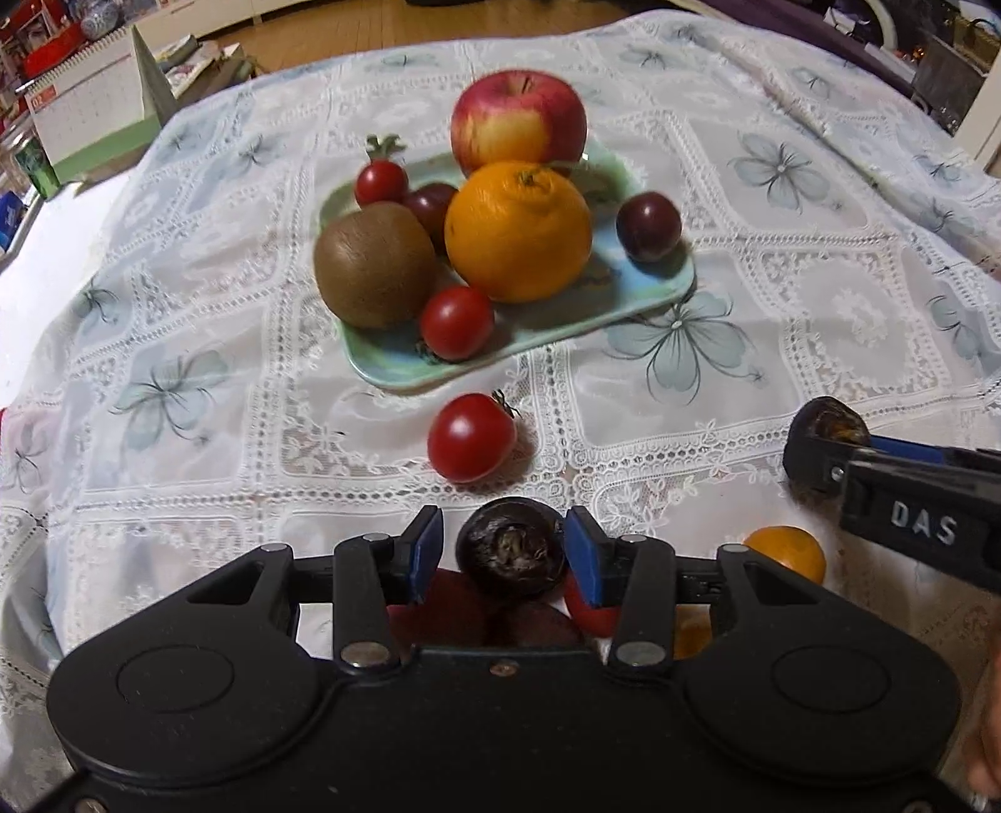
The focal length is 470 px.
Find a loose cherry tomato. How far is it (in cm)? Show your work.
Position in the image: (471, 436)
Edges: (434, 469), (504, 407)
Span in pixels = √((504 - 434)² + (469 - 407)²) = 94 px
Real span ≈ 3.7 cm
Distance from the camera = focal length × real span / span in pixels = 470 × 3.7 / 94 = 18.5 cm
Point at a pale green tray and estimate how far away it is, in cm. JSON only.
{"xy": [664, 294], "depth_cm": 23.2}
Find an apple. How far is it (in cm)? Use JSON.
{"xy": [518, 122], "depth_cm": 20.0}
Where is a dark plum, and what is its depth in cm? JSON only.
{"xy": [648, 226], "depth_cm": 22.4}
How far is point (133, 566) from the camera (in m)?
0.159
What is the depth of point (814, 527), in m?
0.174
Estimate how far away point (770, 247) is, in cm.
24.6
